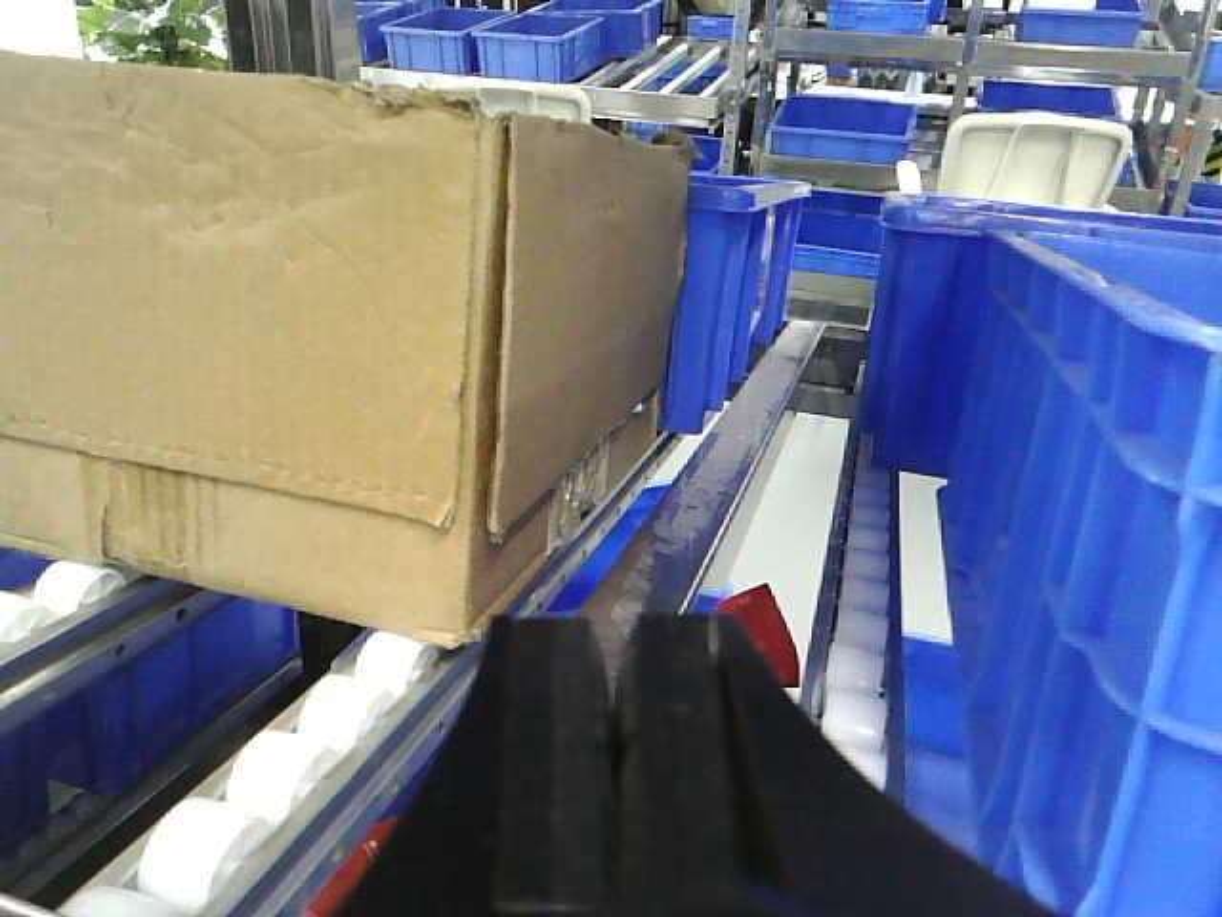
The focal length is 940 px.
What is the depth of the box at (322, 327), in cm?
35.4
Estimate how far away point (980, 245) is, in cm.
57.3
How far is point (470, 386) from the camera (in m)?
0.33
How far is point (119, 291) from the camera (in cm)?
34.3
